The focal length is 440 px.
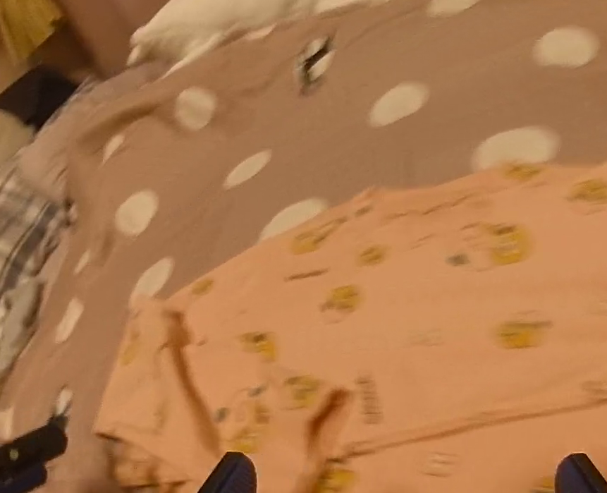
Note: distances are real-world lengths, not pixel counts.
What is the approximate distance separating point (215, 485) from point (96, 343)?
446 millimetres

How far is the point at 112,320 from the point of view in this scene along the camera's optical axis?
482 millimetres

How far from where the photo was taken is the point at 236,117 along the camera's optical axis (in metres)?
0.632

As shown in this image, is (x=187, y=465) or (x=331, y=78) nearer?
(x=187, y=465)

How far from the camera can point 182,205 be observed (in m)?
0.590

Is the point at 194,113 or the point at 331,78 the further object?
the point at 194,113

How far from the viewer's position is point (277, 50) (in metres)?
0.630

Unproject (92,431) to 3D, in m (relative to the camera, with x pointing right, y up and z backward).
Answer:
(-0.208, -0.156, -0.350)

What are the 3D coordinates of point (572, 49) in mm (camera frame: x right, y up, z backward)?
(271, 237, -380)

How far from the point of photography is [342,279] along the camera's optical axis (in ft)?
0.994

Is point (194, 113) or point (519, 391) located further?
point (194, 113)

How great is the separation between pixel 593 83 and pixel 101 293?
629 millimetres

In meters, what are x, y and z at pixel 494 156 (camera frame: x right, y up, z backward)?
(0.149, 0.079, -0.326)

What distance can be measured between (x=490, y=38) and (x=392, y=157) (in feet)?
0.708

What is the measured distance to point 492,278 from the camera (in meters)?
0.233

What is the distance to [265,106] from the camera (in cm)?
61.7

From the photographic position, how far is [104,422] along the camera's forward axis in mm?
313

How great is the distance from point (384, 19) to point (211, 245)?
0.376 metres

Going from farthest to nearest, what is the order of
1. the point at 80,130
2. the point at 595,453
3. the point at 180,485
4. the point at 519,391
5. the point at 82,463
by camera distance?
the point at 80,130, the point at 82,463, the point at 180,485, the point at 519,391, the point at 595,453

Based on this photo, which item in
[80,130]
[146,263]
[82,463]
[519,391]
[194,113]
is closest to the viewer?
[519,391]

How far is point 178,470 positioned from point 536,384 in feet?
0.724

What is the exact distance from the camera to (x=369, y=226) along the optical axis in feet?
1.091

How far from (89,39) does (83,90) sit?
37.7cm
